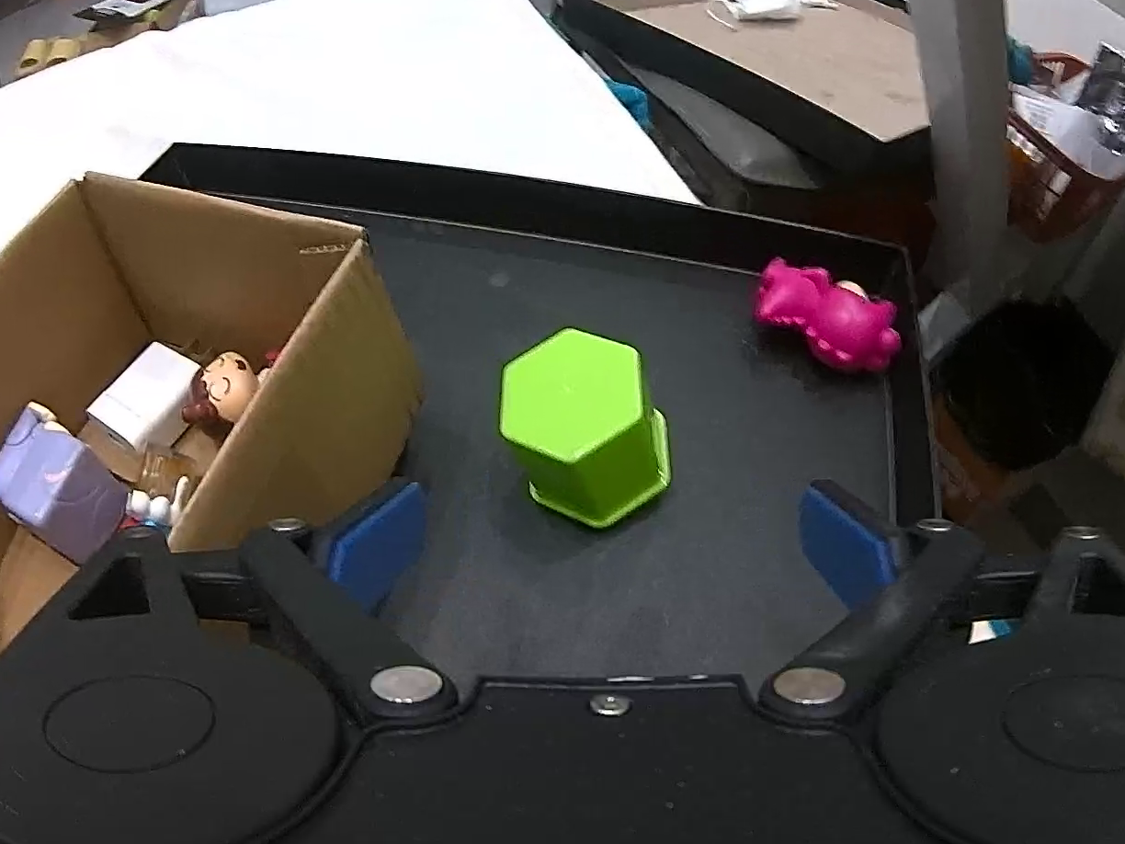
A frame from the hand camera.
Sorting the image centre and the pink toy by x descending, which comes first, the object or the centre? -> the object
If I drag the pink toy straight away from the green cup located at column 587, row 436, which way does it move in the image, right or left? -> right
